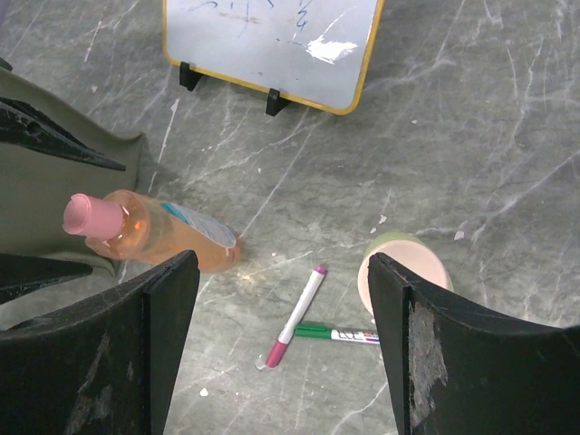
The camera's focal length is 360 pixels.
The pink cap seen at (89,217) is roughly 2.8cm across.
